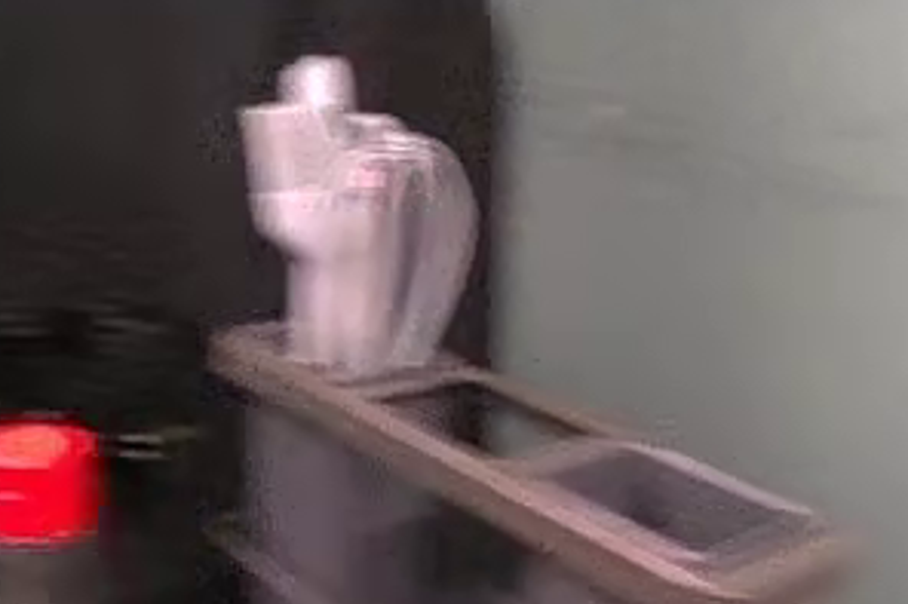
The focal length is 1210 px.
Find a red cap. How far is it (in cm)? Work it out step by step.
Location: (29, 479)
Edges: (29, 424), (29, 541)
Apparent span = 541 − 424 = 117 px
Real span ≈ 3.1 cm
Depth = focal length × real span / apparent span = 1210 × 3.1 / 117 = 32.1 cm
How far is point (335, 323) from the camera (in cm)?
42.9
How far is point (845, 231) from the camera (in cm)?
86.2
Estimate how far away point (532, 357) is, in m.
1.113
